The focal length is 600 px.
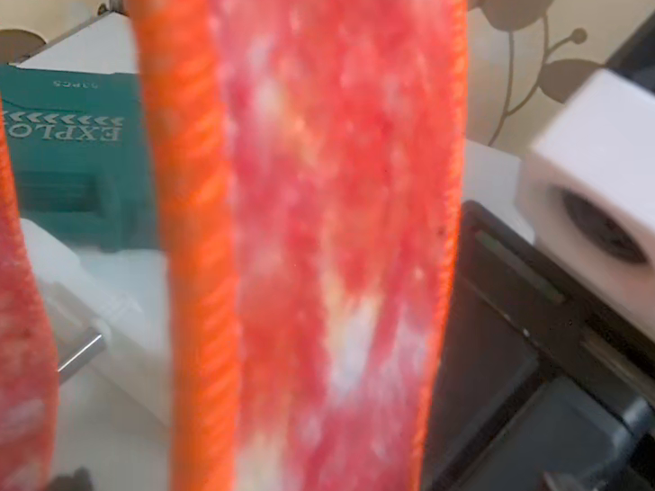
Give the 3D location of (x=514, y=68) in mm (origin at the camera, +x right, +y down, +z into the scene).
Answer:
(226, -203, 714)

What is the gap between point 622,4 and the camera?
63.3cm

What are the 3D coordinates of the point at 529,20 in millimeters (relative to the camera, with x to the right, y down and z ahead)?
(233, -246, 675)

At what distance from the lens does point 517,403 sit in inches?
6.27

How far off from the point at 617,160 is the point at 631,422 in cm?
7.7

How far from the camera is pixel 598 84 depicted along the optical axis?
4.36 inches

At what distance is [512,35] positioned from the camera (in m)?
0.69

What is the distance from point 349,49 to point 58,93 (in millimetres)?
521

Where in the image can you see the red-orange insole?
(293, 114)

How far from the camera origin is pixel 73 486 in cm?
9.4

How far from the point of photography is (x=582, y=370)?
0.526 feet

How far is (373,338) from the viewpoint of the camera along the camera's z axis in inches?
3.95

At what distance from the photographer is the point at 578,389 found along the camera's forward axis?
157mm
